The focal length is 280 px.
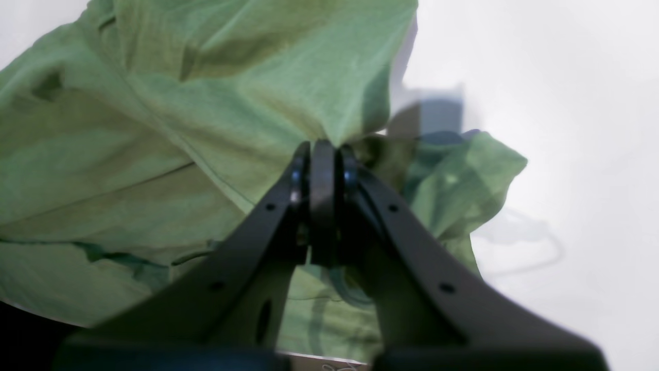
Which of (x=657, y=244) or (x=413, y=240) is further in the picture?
(x=657, y=244)

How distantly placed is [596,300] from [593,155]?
0.104 metres

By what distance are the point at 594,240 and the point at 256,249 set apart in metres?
0.207

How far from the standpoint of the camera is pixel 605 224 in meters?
0.165

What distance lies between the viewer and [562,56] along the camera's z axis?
0.453 ft

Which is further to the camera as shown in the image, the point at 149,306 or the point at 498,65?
the point at 498,65

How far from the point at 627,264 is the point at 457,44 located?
0.172m

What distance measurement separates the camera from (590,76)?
0.139 metres

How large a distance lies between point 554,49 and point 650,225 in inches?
4.71

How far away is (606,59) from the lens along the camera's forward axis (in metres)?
0.135

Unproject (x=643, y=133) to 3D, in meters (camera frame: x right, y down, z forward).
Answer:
(0.162, -0.027, 0.143)

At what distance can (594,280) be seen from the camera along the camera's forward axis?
0.590 ft

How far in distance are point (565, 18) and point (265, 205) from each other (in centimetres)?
16.3

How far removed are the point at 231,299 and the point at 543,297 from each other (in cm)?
22.3

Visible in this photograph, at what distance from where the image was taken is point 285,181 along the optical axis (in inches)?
3.80

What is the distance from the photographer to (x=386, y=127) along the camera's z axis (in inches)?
6.28

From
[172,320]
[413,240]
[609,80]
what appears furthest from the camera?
[609,80]

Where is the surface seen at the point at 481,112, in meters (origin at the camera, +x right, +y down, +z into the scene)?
(0.083, -0.040, 0.155)

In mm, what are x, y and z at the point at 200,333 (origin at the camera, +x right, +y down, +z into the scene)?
(-21, 24, 45)

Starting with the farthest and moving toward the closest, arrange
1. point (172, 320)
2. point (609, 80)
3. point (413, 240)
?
point (609, 80)
point (413, 240)
point (172, 320)

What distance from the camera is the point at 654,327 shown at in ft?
0.606

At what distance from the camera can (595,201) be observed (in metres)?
0.161

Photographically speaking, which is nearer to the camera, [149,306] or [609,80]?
[149,306]
